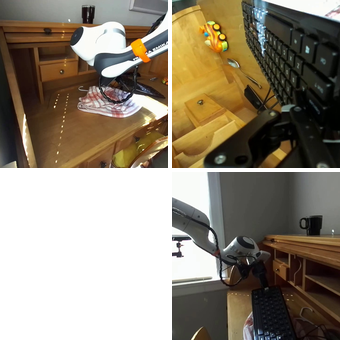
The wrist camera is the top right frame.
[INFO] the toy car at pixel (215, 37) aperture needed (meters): 0.075
